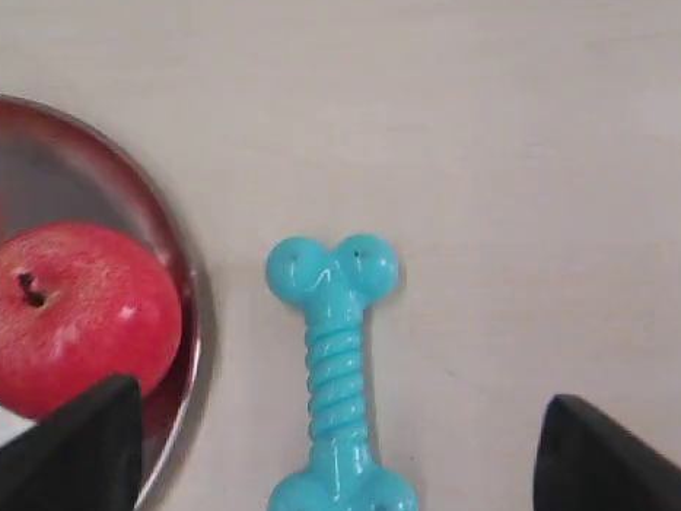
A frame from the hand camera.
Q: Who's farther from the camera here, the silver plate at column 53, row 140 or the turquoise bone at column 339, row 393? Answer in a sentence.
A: From the camera's viewpoint, the farther of the silver plate at column 53, row 140 and the turquoise bone at column 339, row 393 is the silver plate.
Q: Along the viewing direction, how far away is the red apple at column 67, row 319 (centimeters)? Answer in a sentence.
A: The estimated depth of the red apple at column 67, row 319 from the camera is 26.5 centimeters.
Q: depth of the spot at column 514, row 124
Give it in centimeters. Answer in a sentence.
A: The distance from the camera to the spot at column 514, row 124 is 37.4 centimeters.
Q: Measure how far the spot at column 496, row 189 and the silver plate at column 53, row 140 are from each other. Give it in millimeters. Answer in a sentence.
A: The distance separating the spot at column 496, row 189 and the silver plate at column 53, row 140 is roughly 224 millimeters.
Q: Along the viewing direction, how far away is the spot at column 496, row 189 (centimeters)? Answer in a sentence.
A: The camera sees the spot at column 496, row 189 at a depth of 36.1 centimeters.
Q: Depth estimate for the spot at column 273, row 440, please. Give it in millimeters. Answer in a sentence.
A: The camera sees the spot at column 273, row 440 at a depth of 319 millimeters.
